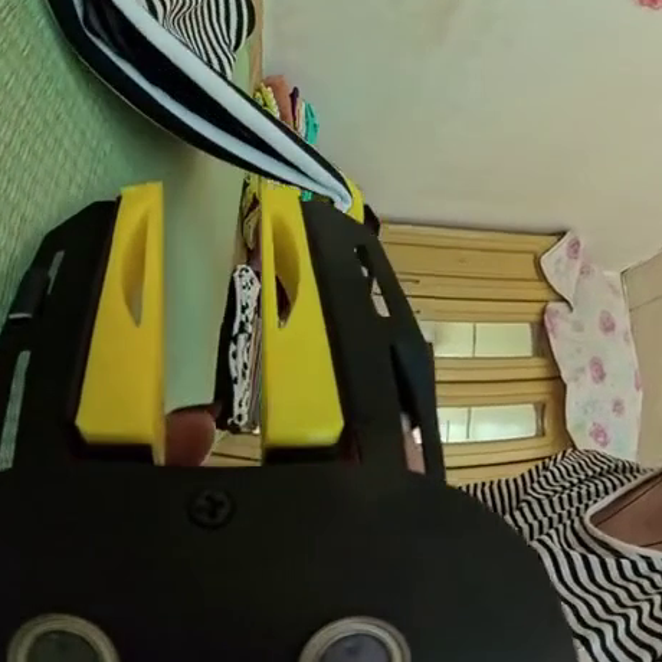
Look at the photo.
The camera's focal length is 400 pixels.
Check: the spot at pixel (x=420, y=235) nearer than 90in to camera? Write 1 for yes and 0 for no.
1
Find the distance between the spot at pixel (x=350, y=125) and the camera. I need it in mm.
about 1198mm
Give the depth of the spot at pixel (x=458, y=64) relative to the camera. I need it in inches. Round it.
about 37in
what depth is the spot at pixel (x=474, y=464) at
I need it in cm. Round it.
about 172cm
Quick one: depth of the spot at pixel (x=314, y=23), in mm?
about 795mm
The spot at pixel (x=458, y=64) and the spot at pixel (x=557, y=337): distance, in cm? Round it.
about 130cm
